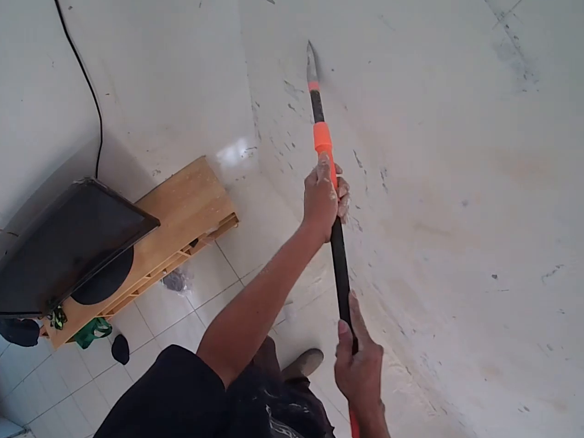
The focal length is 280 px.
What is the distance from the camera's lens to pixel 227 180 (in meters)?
1.500

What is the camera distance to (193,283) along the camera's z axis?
136.4cm

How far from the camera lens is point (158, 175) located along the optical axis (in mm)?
1084

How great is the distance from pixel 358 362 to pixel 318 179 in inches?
10.93

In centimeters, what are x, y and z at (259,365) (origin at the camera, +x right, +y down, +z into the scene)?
(-8.6, 36.2, 63.4)

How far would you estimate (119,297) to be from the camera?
1.095m

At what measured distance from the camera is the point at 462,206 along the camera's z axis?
38.1 cm

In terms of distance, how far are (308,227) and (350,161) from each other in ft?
0.938

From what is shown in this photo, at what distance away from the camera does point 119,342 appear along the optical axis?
1270mm

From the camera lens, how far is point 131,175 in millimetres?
971

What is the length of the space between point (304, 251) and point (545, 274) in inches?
14.26

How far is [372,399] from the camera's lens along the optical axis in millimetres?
321

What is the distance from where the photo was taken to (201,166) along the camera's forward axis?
3.856 ft

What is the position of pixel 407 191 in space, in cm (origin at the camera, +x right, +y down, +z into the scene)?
(21.7, -5.3, 50.3)

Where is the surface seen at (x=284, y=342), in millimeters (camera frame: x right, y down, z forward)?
(-45, 604, 1299)

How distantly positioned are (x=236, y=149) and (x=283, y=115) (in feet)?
1.699

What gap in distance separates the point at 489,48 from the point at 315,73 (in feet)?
1.181

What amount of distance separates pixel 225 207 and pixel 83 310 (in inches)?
33.94
